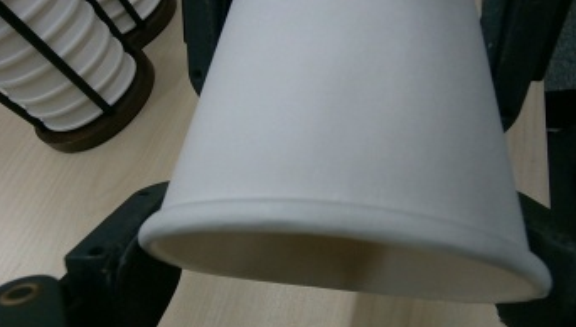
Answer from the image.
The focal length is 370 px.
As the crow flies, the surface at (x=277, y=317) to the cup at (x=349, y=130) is 13.6 centimetres.
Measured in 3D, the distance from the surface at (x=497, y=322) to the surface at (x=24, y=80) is 28.7 centimetres.
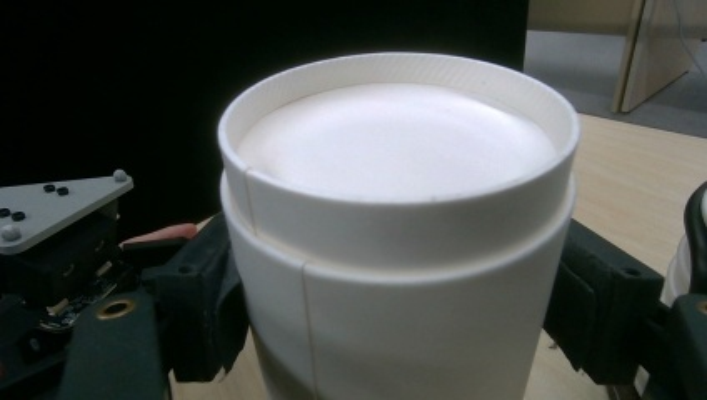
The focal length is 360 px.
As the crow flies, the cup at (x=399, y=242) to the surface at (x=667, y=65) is 199.2 centimetres.
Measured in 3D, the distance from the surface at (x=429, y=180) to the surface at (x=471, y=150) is 1.2 centimetres.
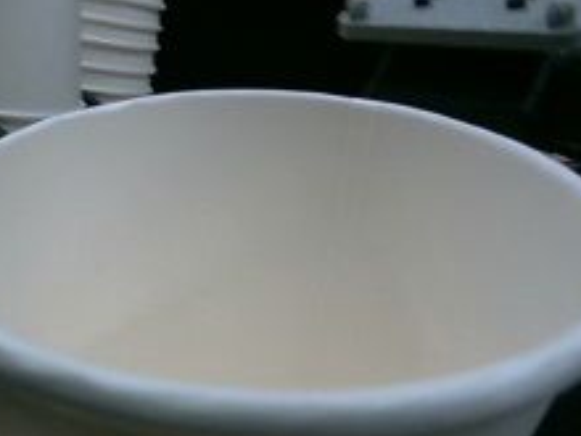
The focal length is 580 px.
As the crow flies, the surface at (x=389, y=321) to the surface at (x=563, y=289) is 3.8 centimetres.
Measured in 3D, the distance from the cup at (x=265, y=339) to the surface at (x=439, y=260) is 4.5 centimetres.
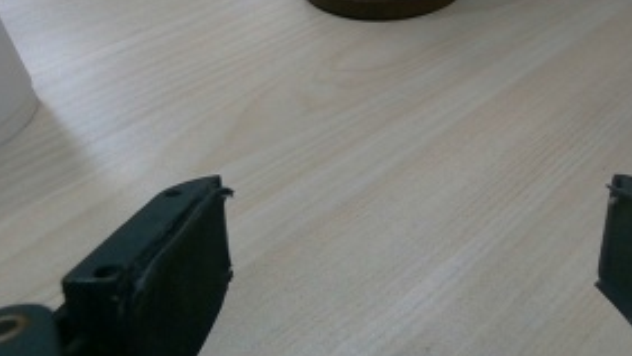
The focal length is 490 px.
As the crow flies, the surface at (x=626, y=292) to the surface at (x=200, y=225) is 7.9 centimetres.
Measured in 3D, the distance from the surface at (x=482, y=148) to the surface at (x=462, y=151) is 0.8 centimetres.
